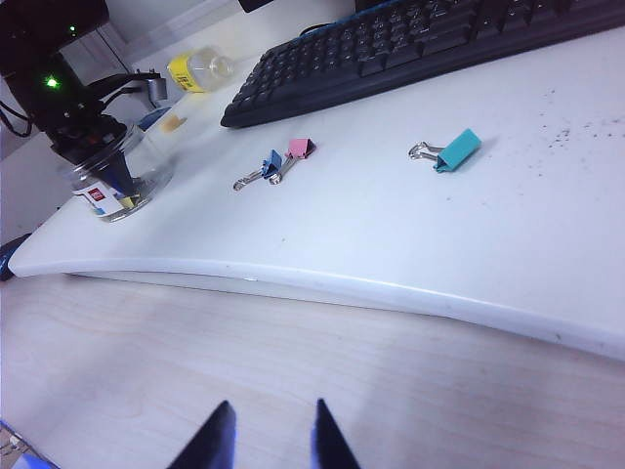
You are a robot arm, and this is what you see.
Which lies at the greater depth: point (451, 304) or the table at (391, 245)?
The table at (391, 245).
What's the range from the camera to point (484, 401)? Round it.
22cm.
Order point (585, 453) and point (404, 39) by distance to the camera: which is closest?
Point (585, 453).
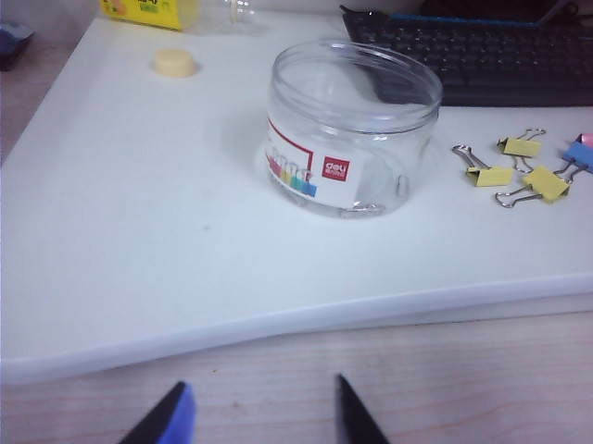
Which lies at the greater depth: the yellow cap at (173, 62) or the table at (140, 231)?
The yellow cap.
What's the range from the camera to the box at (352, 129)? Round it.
21cm.
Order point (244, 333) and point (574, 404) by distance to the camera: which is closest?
Point (244, 333).
